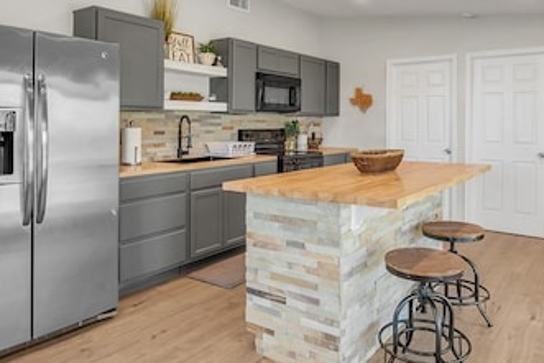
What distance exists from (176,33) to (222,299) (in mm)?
2371

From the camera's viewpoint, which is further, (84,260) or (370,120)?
(370,120)

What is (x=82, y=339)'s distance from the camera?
2975mm

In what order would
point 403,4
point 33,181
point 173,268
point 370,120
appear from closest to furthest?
1. point 33,181
2. point 173,268
3. point 403,4
4. point 370,120

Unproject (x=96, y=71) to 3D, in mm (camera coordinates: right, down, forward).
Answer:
(-1075, -694, 2925)

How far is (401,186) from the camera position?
232cm

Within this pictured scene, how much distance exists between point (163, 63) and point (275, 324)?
7.94 feet

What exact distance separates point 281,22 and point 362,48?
1222 millimetres

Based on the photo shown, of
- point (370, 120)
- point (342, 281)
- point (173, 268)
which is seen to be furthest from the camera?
point (370, 120)

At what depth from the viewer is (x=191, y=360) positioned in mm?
2666

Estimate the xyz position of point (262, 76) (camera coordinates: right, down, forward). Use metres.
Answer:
(-0.09, -1.17, 5.02)

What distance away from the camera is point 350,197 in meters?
2.07

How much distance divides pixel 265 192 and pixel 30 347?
5.47 feet

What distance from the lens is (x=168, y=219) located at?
3750mm

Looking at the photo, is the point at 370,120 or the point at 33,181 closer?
the point at 33,181

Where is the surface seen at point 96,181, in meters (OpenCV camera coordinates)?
(-1.07, -0.02, 3.00)

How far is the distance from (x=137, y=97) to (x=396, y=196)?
2.49 metres

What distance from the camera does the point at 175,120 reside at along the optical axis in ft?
14.7

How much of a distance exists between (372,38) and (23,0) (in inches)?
162

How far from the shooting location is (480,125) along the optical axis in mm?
5247

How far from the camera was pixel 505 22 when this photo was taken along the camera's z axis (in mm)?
4946

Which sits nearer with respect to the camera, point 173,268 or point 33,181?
point 33,181

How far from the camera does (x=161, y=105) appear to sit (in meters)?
3.94
